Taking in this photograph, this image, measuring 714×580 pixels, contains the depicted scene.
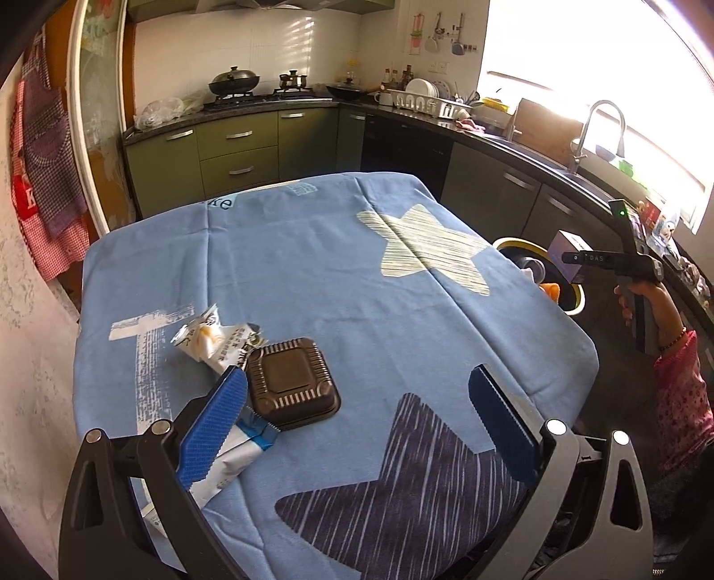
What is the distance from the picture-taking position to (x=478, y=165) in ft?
2.881

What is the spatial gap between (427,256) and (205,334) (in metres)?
0.288

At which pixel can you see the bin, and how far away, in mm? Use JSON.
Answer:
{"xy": [577, 296], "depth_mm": 427}

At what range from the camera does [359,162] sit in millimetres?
1472

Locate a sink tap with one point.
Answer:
(584,134)

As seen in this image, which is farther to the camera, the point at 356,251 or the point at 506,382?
the point at 356,251

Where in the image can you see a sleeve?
(682, 401)

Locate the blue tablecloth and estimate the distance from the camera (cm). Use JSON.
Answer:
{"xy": [334, 268], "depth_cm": 32.9}

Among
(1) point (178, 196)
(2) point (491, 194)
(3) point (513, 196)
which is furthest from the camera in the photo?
(1) point (178, 196)

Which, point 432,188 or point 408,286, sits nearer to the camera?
point 408,286

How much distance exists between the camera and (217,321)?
23.4 centimetres

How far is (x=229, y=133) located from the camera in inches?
46.67

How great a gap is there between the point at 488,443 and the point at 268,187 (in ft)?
1.567

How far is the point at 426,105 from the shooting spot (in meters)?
1.178

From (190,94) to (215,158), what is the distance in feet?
2.100

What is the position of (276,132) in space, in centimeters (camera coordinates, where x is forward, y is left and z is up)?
(133.2, 44.0, 92.0)

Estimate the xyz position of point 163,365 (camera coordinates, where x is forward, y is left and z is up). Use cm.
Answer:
(20.8, 18.0, -6.8)

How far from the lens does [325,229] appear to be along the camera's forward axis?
387mm

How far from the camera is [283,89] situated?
4.469 feet

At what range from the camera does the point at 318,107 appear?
1.349 meters

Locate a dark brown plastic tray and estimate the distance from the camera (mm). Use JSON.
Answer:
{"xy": [290, 384], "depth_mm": 188}

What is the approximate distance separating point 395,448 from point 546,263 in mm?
564
